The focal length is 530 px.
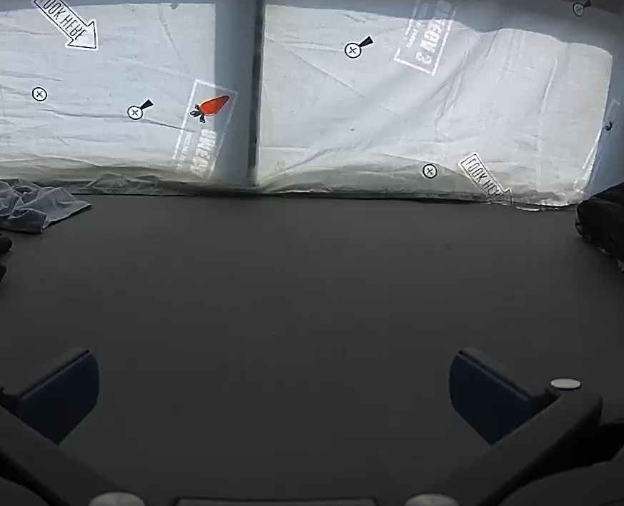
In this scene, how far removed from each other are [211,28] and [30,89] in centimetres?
35.9

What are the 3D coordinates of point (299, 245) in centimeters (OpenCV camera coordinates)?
(-2.0, -1.1, 83.0)

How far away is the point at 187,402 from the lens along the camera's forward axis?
0.51m

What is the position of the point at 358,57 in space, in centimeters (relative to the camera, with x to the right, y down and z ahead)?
(8.6, -34.5, 90.1)

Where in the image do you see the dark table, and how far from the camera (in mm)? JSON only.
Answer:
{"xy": [276, 277], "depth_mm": 740}

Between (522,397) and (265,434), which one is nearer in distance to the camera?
(522,397)

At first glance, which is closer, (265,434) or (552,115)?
(265,434)

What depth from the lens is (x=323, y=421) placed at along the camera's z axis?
507 millimetres

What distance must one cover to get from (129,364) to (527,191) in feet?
2.88

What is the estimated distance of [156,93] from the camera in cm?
90.1

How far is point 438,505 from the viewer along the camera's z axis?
0.211 ft

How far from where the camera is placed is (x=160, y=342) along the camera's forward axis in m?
0.59

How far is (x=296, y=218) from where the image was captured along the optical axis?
0.93m

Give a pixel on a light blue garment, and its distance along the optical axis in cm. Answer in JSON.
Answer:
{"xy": [31, 203], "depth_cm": 83.7}

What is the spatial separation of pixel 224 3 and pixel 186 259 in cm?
44.0

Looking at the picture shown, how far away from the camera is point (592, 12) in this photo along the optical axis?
34.97 inches

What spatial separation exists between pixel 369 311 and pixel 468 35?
564mm

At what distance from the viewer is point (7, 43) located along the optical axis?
2.637 ft

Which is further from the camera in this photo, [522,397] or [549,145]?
[549,145]
